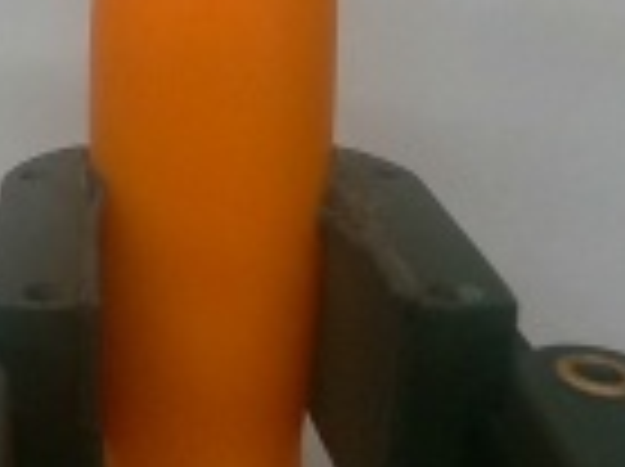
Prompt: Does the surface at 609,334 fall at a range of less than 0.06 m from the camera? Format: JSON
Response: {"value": false}

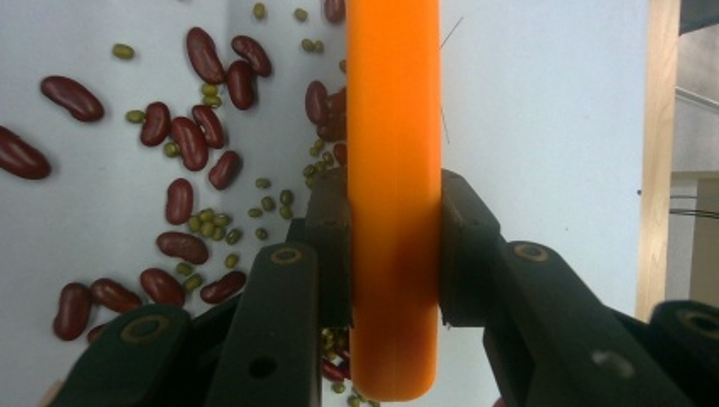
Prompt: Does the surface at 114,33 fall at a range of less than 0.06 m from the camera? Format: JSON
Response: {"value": false}

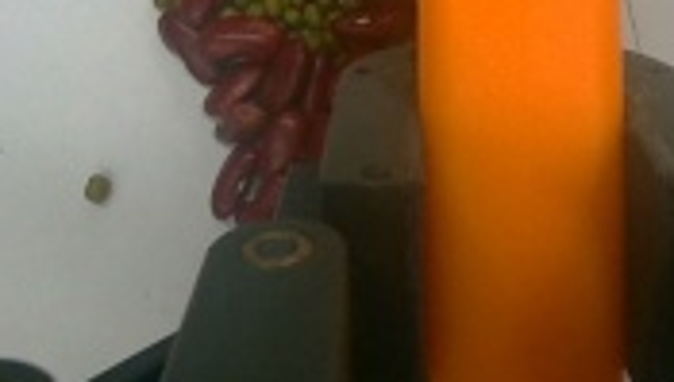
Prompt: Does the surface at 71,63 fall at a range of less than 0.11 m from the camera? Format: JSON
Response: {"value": false}

